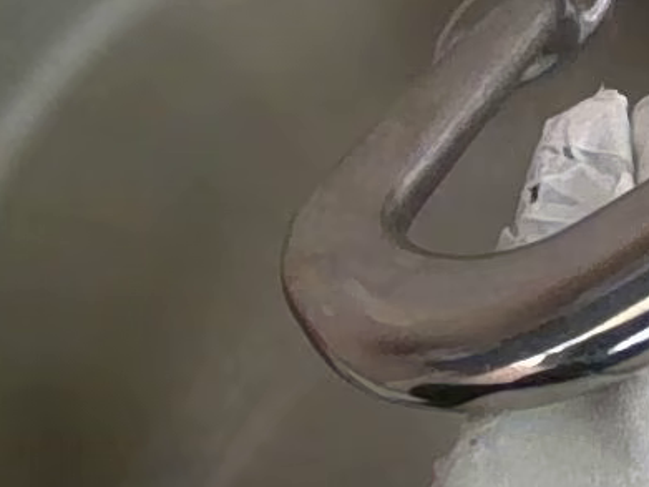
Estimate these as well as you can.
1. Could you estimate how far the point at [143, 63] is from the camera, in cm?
around 37.4 centimetres
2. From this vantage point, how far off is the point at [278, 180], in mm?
around 367 millimetres
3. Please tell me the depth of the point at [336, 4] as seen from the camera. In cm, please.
around 37.0 centimetres
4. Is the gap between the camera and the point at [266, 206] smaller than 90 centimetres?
yes
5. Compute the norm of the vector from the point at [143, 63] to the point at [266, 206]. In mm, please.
around 63 millimetres
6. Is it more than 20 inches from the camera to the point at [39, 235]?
no
